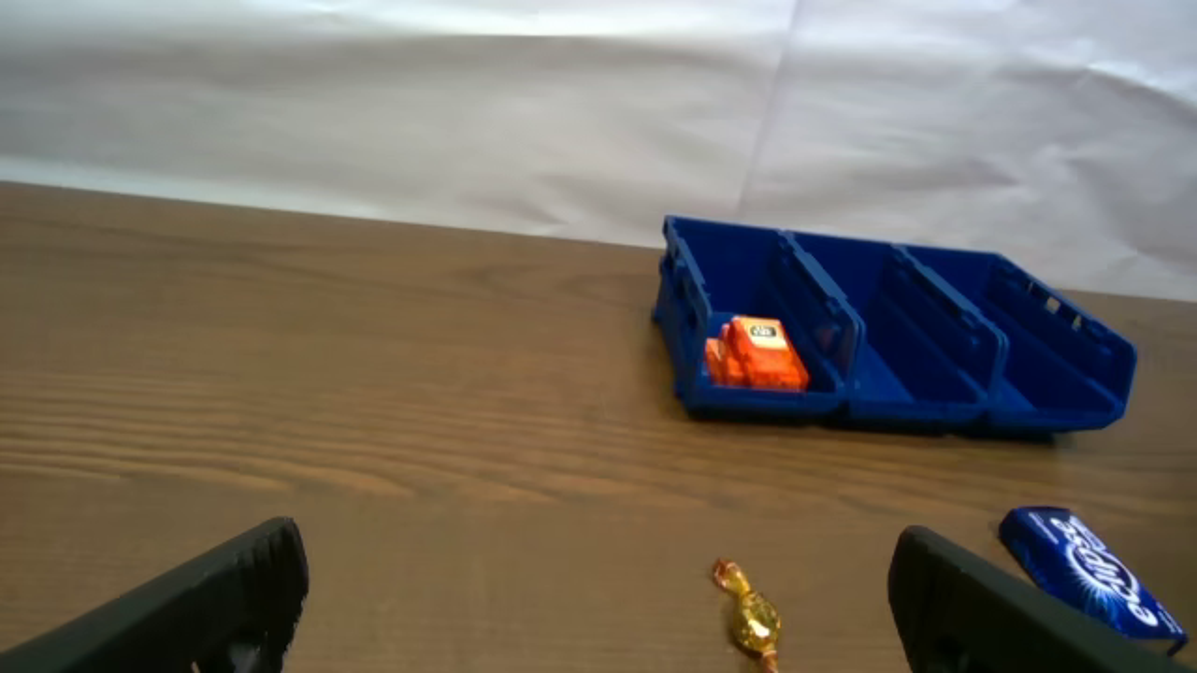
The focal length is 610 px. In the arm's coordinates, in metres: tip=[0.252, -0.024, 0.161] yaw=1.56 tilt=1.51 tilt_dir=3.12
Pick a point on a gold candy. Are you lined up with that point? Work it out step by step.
Gold candy: pixel (752, 614)
Spot straight below the gripper: below the image
Offset right in the image ≈ 0.092 m
Offset up in the image ≈ 0.110 m
Image right, in the arm's axes = (cos(yaw), sin(yaw)) = (cos(1.56), sin(1.56)) = (0.011, 1.000)
Image up, in the arm's axes = (-sin(yaw), cos(yaw)) = (-1.000, 0.011)
Move = offset right · image right + offset up · image up = 0.092 · (0.011, 1.000) + 0.110 · (-1.000, 0.011) = (-0.109, 0.093) m
Target = tip + move = (0.252, -0.024) + (-0.109, 0.093) = (0.143, 0.069) m
Length of the move = √((-0.109)² + 0.093²) = 0.143 m
Lined up (within 0.02 m)? 0.143 ≥ 0.02, so no
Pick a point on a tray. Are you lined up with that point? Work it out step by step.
Tray: pixel (936, 404)
Spot straight below the gripper: below the image
Offset right in the image ≈ 0.230 m
Offset up in the image ≈ 0.264 m
Image right, in the arm's axes = (cos(yaw), sin(yaw)) = (cos(1.56), sin(1.56)) = (0.011, 1.000)
Image up, in the arm's axes = (-sin(yaw), cos(yaw)) = (-1.000, 0.011)
Move = offset right · image right + offset up · image up = 0.230 · (0.011, 1.000) + 0.264 · (-1.000, 0.011) = (-0.261, 0.233) m
Target = tip + move = (0.252, -0.024) + (-0.261, 0.233) = (-0.009, 0.209) m
Length of the move = √((-0.261)² + 0.233²) = 0.350 m
Lined up (within 0.02 m)? 0.350 ≥ 0.02, so no
